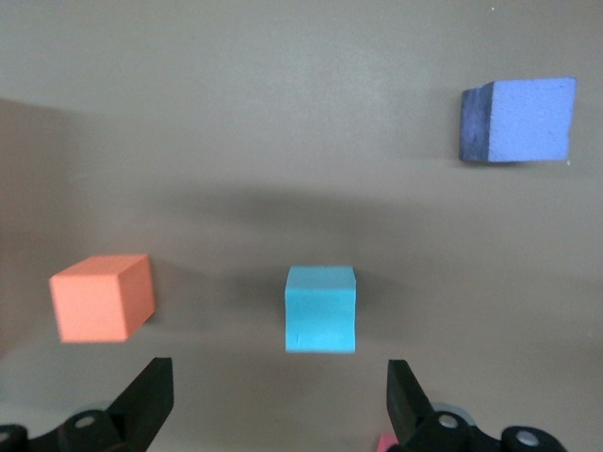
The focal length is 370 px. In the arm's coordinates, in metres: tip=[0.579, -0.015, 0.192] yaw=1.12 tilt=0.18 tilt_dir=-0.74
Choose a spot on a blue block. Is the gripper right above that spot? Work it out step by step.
Blue block: at (513, 120)
Going straight down, the gripper lands at: (304, 241)
Error right in the image ≈ 0.162 m
Error up in the image ≈ 0.109 m
Image right, in the arm's axes = (cos(yaw), sin(yaw)) = (cos(1.12), sin(1.12)) = (0.436, 0.900)
Image up, in the arm's axes = (-sin(yaw), cos(yaw)) = (-0.900, 0.436)
Move = error right × image right + error up × image up = 0.162 × (0.436, 0.900) + 0.109 × (-0.900, 0.436) = (-0.027, 0.193) m
Goal = tip + move = (0.579, -0.015) + (-0.027, 0.193) = (0.552, 0.178) m
Length of the move = √((-0.027)² + 0.193²) = 0.195 m
Lined up (within 0.02 m)? 0.195 ≥ 0.02, so no
